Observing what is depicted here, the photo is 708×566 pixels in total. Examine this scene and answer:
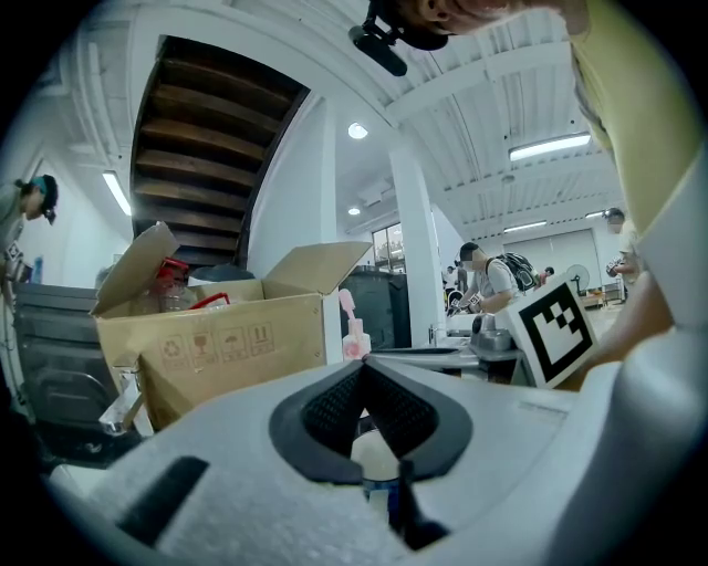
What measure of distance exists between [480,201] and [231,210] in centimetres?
413.3

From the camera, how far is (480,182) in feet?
7.055

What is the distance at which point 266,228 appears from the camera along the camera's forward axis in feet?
4.670

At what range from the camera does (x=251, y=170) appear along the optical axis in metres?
1.272

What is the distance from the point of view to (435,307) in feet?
3.954

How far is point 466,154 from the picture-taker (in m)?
1.679

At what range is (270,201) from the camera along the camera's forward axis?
1416mm

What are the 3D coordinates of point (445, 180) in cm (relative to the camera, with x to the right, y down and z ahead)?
(138.4, -161.0, 227.0)

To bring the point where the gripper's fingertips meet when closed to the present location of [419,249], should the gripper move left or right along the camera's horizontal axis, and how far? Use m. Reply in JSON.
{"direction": "right", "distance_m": 0.490}

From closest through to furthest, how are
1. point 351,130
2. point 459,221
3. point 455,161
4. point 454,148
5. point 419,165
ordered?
point 419,165 → point 454,148 → point 455,161 → point 351,130 → point 459,221

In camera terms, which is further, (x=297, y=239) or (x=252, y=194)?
(x=252, y=194)

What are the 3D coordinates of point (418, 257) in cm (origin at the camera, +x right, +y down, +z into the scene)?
(48.9, -19.6, 131.3)

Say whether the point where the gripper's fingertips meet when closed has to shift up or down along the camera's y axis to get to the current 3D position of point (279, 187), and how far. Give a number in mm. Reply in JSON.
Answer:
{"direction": "up", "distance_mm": 877}

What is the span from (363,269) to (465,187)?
2661mm

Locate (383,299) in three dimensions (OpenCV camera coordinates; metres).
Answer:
(0.180, 0.133, 1.212)

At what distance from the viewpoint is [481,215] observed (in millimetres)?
3270

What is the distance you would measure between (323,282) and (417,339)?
1090 millimetres

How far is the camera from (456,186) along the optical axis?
237.6 centimetres

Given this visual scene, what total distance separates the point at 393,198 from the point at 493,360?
18.785ft

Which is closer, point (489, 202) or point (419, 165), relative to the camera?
point (419, 165)

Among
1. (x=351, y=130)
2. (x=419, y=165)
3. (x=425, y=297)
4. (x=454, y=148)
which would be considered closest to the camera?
(x=425, y=297)

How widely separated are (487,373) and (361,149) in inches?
177.56

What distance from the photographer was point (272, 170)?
4.977ft

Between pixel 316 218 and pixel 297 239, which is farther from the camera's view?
pixel 297 239

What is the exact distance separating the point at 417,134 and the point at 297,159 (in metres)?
1.410

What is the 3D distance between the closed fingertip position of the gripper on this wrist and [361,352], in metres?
0.231

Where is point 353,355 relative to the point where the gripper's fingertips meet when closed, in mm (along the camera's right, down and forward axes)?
(-19, 96, 207)
